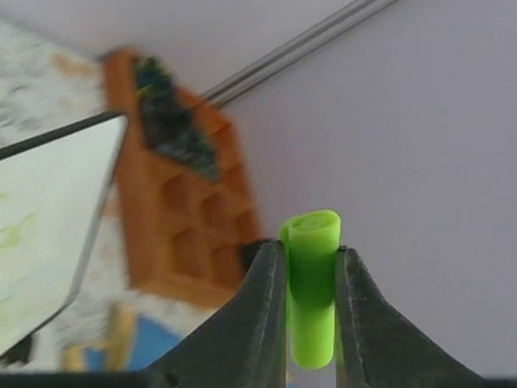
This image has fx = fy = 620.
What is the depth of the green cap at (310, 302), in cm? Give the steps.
Real span ≈ 3.5 cm
Edges: (310, 213), (310, 368)
Apparent span = 368 - 213 = 155 px
Distance = focal length · real span / apparent span = 620 · 3.5 / 155 = 14.0 cm
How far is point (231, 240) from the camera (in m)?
0.881
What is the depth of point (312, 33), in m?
1.000
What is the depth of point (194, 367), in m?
0.077
